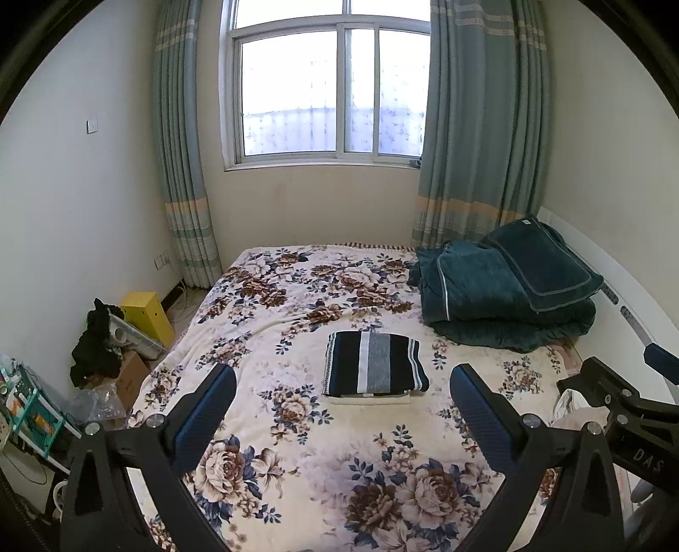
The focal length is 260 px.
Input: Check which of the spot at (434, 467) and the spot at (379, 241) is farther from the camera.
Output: the spot at (379, 241)
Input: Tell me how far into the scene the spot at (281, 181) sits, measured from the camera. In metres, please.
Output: 1.56 metres
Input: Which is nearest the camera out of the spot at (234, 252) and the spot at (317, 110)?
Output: the spot at (317, 110)
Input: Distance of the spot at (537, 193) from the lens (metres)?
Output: 1.23 metres
